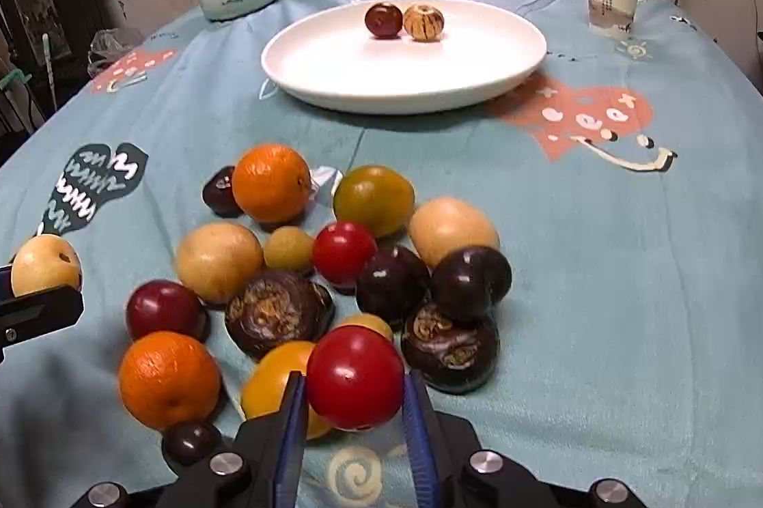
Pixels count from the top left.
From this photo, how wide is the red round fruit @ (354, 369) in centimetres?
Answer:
2.8 centimetres
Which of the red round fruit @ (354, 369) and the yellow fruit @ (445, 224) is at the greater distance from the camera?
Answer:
The yellow fruit
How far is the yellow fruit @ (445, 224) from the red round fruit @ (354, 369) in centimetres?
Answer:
9.4 centimetres
